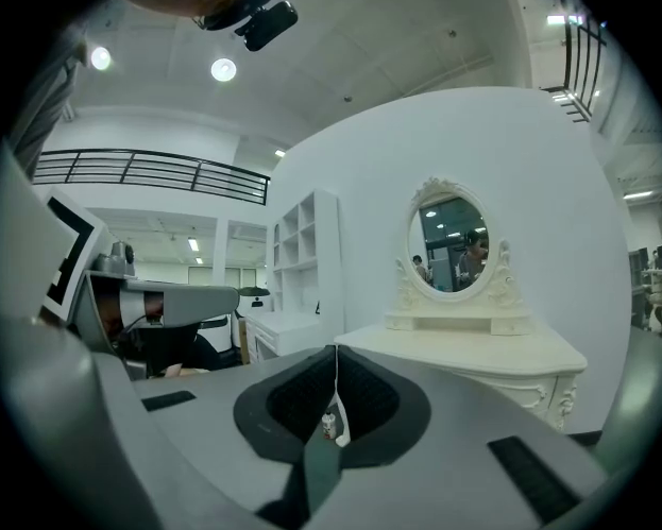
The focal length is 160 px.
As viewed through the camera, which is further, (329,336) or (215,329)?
(215,329)

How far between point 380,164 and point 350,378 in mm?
1397

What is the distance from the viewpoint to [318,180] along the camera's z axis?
70.05 inches

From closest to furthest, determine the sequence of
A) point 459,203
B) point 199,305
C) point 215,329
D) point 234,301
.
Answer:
point 199,305, point 234,301, point 459,203, point 215,329

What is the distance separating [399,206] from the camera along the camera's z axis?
1.00 metres

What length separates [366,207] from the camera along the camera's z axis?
121.8 cm

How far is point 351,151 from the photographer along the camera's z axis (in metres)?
1.39

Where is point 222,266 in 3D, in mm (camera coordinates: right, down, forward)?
(-1956, 13, 2596)

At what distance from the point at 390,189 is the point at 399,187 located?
6.8 centimetres

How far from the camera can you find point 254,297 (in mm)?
2130

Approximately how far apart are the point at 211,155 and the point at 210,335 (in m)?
3.79

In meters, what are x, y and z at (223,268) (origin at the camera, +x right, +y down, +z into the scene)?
(-1.937, 0.052, 2.602)

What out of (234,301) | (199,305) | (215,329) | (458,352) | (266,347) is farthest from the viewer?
(215,329)

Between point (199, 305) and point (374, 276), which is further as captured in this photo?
point (374, 276)

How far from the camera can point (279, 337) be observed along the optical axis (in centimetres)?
96.4

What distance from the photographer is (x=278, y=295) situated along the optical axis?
185.5 cm

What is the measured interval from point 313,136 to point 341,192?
1364 mm

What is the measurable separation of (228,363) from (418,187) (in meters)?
2.80

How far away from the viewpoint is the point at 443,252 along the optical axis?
0.79 meters

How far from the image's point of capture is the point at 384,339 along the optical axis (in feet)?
2.34

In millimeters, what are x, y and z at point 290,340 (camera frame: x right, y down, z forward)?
(-274, 507, 1005)

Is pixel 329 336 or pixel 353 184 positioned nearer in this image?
pixel 329 336

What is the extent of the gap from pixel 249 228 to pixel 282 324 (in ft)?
9.56
